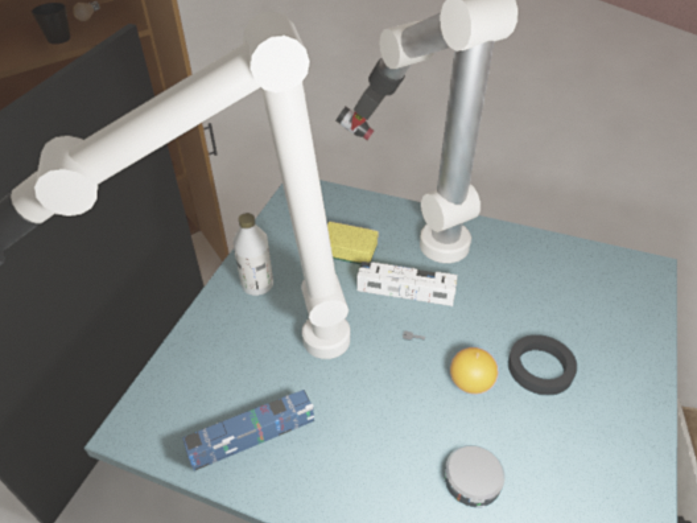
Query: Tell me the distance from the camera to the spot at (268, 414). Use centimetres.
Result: 92.5cm
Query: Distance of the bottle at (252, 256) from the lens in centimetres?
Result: 109.5cm
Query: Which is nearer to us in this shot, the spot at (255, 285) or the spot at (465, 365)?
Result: the spot at (465, 365)
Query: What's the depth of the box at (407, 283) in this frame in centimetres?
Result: 113.0cm
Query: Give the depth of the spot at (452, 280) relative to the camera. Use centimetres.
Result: 113.5cm
